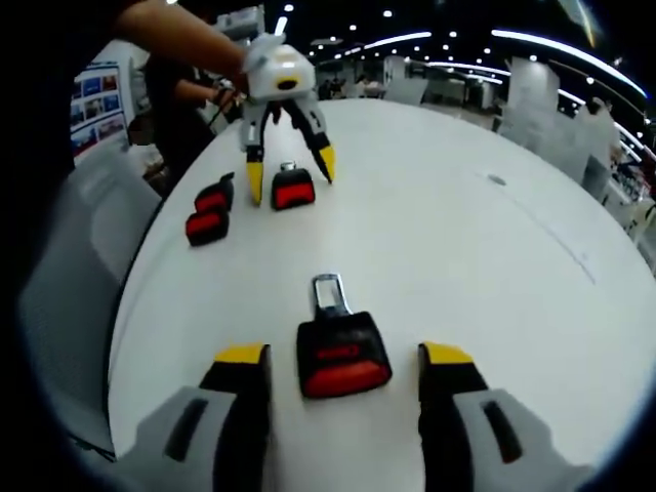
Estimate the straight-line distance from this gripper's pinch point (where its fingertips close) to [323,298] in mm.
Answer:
46

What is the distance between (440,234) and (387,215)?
2.43 inches

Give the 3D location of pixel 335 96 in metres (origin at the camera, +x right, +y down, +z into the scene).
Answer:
(0.000, -4.526, 5.197)

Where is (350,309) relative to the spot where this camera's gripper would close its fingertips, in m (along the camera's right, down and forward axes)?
(0.007, -0.019, 0.030)

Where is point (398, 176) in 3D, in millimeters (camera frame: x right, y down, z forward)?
(95, -112, 306)

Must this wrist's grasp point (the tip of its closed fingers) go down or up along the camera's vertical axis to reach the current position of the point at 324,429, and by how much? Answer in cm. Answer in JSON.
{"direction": "down", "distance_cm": 4.4}

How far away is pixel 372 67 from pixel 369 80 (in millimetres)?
461

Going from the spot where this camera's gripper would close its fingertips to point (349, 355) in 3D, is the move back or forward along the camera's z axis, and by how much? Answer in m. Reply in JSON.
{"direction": "back", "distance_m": 0.029}

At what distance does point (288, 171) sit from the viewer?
27.6 centimetres

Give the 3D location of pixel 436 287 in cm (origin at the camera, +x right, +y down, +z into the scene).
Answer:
(8.3, 3.0, 16.3)

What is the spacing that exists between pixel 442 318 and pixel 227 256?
8.10 inches

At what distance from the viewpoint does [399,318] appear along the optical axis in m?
0.147

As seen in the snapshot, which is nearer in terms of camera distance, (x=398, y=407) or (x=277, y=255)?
(x=398, y=407)

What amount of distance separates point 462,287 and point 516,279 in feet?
0.230

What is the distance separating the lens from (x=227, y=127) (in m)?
0.949

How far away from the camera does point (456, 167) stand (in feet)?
1.115

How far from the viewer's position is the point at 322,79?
4.855 m

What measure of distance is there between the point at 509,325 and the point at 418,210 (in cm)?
16.3

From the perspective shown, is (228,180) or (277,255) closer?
(277,255)

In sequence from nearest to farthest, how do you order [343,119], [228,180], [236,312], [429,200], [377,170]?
1. [236,312]
2. [429,200]
3. [228,180]
4. [377,170]
5. [343,119]

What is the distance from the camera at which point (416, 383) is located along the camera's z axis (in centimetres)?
11.1

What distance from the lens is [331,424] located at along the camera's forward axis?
9.7 cm

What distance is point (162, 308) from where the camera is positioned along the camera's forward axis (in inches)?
6.20

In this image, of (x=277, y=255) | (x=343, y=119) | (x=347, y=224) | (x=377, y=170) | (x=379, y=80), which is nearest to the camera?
(x=277, y=255)

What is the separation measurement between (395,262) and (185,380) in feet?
0.661

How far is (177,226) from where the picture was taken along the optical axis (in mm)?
258

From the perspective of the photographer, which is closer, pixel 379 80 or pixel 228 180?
pixel 228 180
